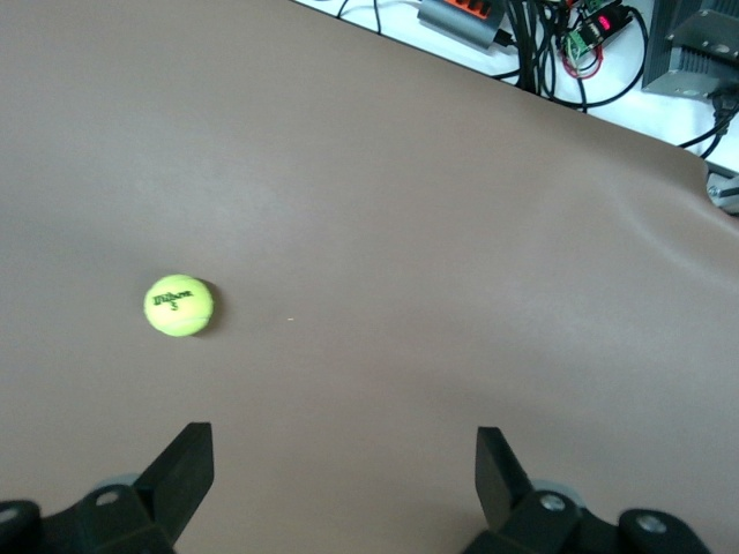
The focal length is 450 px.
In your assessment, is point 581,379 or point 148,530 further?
point 581,379

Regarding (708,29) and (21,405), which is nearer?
(708,29)

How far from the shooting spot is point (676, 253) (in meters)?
0.545

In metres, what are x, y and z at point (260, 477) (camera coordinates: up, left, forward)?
(-0.240, 0.138, 0.546)

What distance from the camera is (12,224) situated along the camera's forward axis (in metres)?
0.532

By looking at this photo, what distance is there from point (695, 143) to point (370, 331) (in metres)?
0.458

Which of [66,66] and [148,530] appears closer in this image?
[148,530]

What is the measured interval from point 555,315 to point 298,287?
315 millimetres

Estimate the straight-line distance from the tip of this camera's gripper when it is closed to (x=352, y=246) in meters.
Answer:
0.389

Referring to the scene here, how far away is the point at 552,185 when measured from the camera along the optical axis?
1.771 ft

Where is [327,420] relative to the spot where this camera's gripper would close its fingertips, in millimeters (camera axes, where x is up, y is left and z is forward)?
(-107, 45, 381)

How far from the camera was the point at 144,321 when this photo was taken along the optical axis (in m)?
0.538

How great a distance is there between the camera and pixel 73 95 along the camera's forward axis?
529 mm

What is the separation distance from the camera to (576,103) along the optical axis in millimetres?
545

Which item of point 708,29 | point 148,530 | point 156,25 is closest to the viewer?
point 148,530

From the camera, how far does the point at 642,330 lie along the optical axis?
1.798ft

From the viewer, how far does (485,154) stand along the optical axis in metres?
0.538

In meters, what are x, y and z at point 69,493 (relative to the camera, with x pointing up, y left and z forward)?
(-0.259, 0.372, 0.544)

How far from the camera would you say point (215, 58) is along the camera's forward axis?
529 millimetres

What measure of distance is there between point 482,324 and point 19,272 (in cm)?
56.3

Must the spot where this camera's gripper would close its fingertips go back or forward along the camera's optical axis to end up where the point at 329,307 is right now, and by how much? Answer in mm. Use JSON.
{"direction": "forward", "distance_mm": 376}

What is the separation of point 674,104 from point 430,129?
0.303 metres

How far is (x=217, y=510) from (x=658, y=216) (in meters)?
0.650

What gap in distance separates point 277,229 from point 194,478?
16.68 inches

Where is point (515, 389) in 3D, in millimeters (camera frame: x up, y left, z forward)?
(-132, -175, 548)

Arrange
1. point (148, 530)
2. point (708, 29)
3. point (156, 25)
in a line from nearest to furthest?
point (148, 530)
point (708, 29)
point (156, 25)

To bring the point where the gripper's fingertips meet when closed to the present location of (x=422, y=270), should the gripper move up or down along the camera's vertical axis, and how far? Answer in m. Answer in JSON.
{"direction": "up", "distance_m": 0.076}
